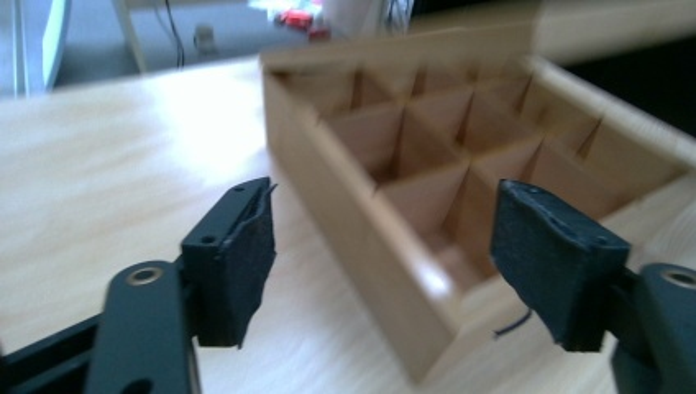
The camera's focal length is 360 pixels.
What's the depth to point x=13, y=174, in millimeters? Leave out the unit.

268

What's the depth to point x=462, y=212, in millimeters? Leave out the unit.

238

What's the depth to the box wall at x=361, y=229, in millimeters? Leave out the unit.

197

What's the depth to point x=217, y=278, in millimeters? Leave out the unit.

70

What's the depth to point x=307, y=311, in millimeters? Leave out the unit.

217

What's the depth to point x=517, y=263, in millimeters? Leave out the unit.

90

Give me the direct distance from point x=517, y=263 to point x=217, y=278. (in millimeters) Leave out the unit.

72

